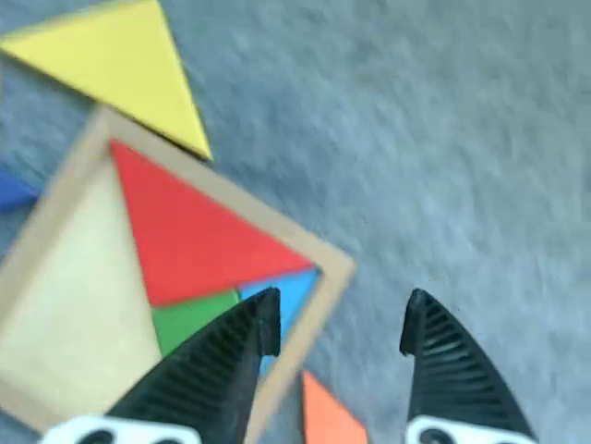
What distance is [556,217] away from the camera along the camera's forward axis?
193mm

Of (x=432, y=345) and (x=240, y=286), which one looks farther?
(x=240, y=286)

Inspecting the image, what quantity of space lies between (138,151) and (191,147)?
0.02m

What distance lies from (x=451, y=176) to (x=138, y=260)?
0.466 ft

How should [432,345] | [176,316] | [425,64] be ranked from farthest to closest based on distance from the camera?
[425,64]
[176,316]
[432,345]

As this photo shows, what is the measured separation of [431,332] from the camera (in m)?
0.10

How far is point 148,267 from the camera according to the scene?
0.17 metres

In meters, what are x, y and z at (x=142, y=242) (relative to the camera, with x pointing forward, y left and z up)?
(0.170, 0.066, -0.008)

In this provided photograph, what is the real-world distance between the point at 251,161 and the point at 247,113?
0.070 ft

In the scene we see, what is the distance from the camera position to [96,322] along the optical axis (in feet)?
0.57

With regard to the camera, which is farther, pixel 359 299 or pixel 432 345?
pixel 359 299

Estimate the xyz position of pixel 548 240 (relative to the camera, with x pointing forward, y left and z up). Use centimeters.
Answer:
(19.2, -11.2, -0.8)

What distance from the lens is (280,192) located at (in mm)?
184

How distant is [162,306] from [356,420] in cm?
9.6

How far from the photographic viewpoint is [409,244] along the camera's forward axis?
0.613 feet

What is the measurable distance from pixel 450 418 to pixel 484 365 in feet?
0.07

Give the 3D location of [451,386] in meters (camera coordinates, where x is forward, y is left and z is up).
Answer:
(0.087, -0.030, -0.034)

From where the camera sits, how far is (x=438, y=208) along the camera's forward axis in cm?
18.8

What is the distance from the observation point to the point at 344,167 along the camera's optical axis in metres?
0.19

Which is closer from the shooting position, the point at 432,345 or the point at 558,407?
the point at 432,345

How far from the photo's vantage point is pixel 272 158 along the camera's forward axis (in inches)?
7.26

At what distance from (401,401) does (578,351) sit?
86mm

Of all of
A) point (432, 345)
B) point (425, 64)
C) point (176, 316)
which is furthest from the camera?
point (425, 64)
